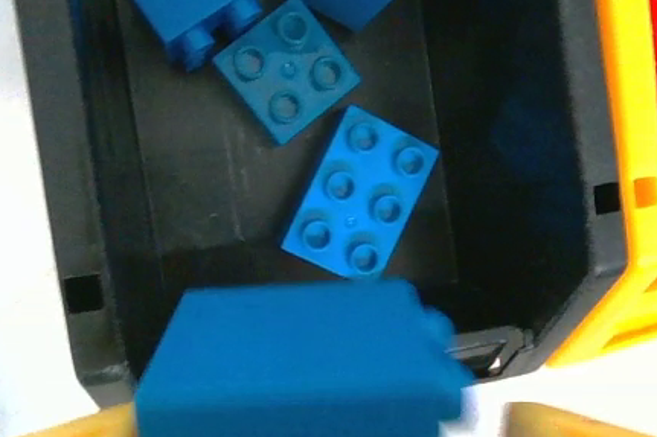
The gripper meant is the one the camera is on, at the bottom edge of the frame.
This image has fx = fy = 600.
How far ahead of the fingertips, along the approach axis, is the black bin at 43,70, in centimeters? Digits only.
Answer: 4.1
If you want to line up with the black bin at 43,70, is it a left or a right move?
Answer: left
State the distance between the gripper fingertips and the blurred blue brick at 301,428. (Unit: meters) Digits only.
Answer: 0.020
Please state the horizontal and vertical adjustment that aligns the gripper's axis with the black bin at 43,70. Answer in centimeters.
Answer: 5.3 to the left / 4.7 up
